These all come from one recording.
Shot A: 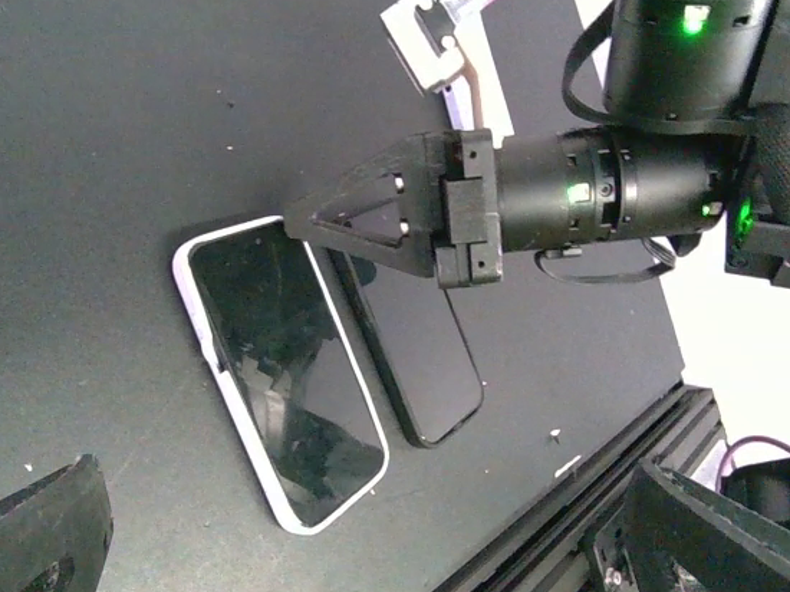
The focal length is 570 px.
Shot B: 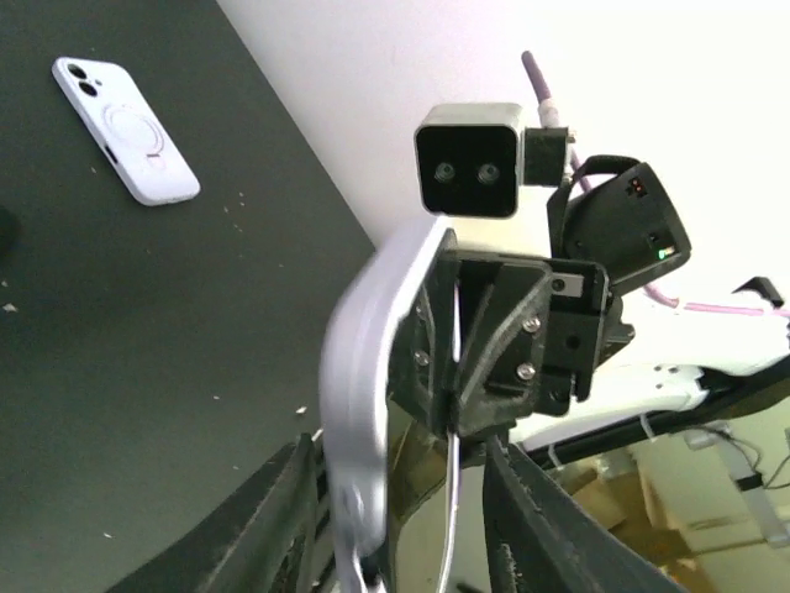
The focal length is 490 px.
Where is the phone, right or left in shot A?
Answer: left
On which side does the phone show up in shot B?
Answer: left
